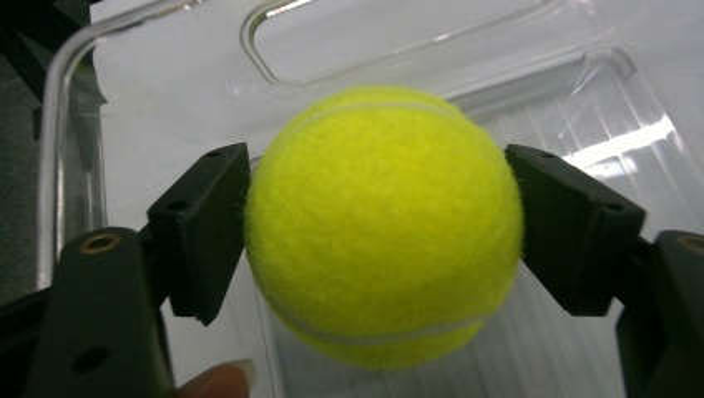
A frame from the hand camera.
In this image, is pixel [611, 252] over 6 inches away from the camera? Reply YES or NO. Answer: NO
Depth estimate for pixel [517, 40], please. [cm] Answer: around 13.7 centimeters
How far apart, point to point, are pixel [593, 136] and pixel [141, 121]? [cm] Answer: around 18.6 centimeters
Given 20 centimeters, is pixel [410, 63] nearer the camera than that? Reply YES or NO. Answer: YES
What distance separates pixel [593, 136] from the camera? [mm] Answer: around 123 millimeters
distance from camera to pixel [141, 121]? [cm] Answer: around 16.6 centimeters
